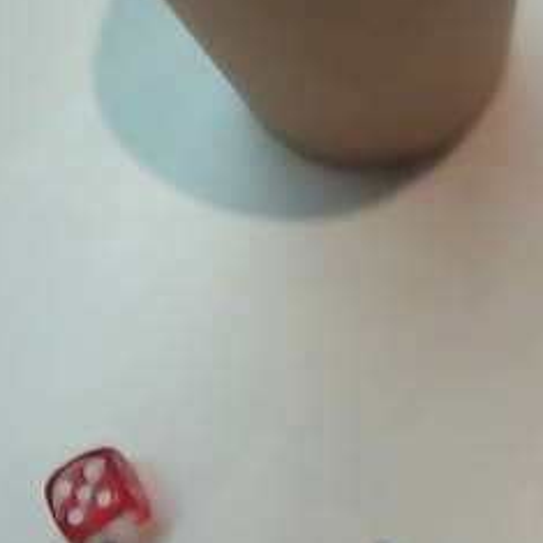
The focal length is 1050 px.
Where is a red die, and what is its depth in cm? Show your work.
Pixel: (95, 488)
Endpoints: (80, 457), (107, 525)
Apparent size = sqrt((107 - 80)^2 + (525 - 457)^2) = 73 px
True size: about 1.1 cm
Depth = focal length * true size / apparent size = 1050 * 1.1 / 73 = 15.8 cm
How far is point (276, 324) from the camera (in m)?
0.18
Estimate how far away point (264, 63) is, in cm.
15.4
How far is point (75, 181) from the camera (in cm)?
19.9
